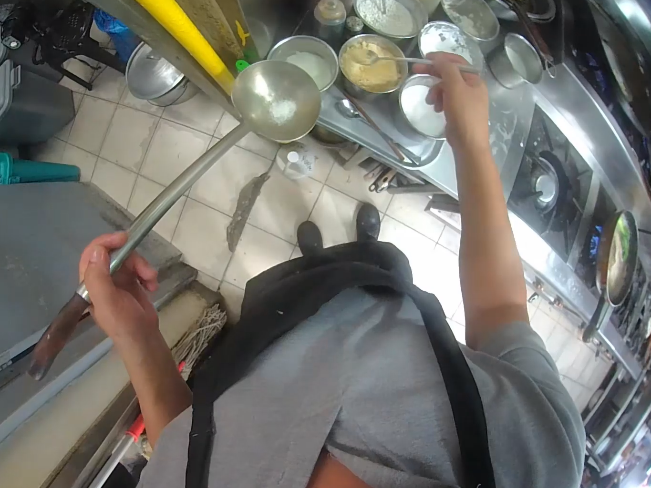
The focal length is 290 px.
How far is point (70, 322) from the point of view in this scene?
187mm

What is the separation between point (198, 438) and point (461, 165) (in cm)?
39.5

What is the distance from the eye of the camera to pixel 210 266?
1.294 m

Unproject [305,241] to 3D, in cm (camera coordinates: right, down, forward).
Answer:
(-8.8, -1.2, 130.6)

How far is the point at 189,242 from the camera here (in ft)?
4.208

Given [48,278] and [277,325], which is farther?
[48,278]

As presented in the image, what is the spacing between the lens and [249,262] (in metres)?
1.305

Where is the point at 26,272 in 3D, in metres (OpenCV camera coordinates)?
(-0.775, 0.072, 0.464)

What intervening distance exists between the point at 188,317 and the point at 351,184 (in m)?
0.866

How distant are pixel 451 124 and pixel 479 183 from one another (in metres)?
0.077

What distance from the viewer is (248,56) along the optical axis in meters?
0.398

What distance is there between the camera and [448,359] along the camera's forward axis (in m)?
0.197

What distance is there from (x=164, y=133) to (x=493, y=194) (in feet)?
4.450

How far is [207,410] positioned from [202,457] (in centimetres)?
5.0

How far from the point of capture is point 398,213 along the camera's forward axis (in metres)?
1.301

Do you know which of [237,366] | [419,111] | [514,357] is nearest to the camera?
[514,357]

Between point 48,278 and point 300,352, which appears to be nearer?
point 300,352

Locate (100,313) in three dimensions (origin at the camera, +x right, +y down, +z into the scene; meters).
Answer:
(-0.206, 0.066, 0.209)

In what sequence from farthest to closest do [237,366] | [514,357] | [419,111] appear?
[419,111] > [237,366] > [514,357]

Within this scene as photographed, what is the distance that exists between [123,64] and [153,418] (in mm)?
1412

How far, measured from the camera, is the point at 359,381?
0.206m

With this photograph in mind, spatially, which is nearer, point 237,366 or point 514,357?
point 514,357

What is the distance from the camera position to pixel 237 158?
1233mm
